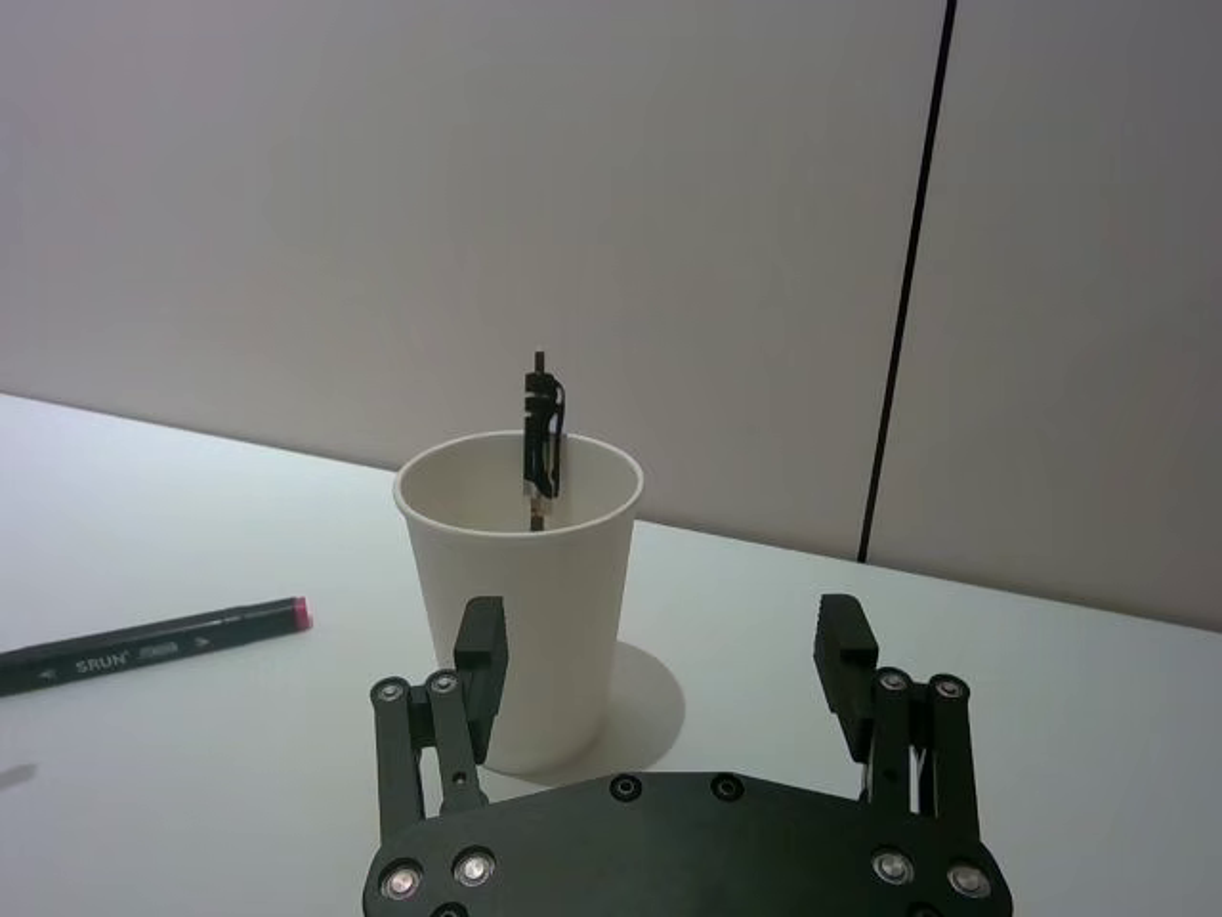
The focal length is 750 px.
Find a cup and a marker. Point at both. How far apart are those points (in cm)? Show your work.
Cup: at (520, 572), depth ≈ 23.7 cm
Marker: at (155, 644), depth ≈ 33.9 cm
Difference across the image ≈ 18.6 cm
Depth difference = 33.9 − 23.7 = 10.2 cm
Straight-line distance = √(difference across the image² + depth difference²) = √(18.6² + 10.2²) = 21.2 cm
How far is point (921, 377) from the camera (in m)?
0.389
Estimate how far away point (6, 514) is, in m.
0.468
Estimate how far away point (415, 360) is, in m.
0.501
